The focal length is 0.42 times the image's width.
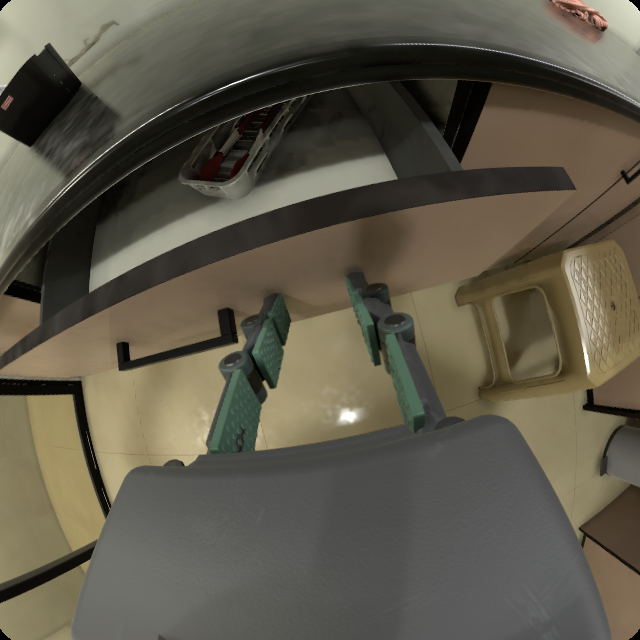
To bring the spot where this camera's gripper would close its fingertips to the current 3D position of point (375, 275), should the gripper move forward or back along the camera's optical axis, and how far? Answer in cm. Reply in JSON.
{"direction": "forward", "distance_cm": 2.8}

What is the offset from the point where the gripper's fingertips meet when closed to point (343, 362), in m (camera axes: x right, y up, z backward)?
(0.078, -0.144, -0.696)

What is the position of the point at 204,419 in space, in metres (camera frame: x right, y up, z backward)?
(-0.439, -0.378, -0.907)

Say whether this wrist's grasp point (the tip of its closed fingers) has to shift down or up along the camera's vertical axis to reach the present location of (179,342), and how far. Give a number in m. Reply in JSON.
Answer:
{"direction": "down", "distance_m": 0.030}

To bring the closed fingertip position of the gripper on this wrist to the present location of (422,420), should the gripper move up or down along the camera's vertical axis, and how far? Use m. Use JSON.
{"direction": "down", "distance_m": 0.033}

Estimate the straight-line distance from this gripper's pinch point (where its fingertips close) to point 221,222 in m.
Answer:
0.213

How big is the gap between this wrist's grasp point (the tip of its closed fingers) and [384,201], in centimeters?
8.2

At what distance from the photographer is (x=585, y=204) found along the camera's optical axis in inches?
13.47

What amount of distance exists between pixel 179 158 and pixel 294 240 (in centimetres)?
38.6

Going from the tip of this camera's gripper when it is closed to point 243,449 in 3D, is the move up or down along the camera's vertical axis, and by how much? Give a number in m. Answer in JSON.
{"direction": "down", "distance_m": 0.053}

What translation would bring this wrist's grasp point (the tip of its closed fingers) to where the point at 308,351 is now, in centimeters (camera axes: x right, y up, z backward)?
(-3.7, -11.0, -71.9)

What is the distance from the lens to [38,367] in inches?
8.07

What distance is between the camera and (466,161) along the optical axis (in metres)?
0.234

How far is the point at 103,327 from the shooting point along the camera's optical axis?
6.15 inches

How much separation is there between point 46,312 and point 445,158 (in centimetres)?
53.3

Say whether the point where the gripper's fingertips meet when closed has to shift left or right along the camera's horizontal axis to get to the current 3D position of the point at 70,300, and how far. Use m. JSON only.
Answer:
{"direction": "left", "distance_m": 0.400}

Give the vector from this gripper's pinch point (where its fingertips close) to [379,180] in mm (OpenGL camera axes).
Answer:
(72, 158, -110)

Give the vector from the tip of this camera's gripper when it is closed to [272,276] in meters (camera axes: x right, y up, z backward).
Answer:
(-0.026, 0.020, 0.015)

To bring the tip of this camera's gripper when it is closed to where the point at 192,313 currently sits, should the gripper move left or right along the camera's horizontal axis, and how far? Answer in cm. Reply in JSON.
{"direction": "left", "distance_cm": 9.3}

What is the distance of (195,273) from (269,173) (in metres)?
0.244
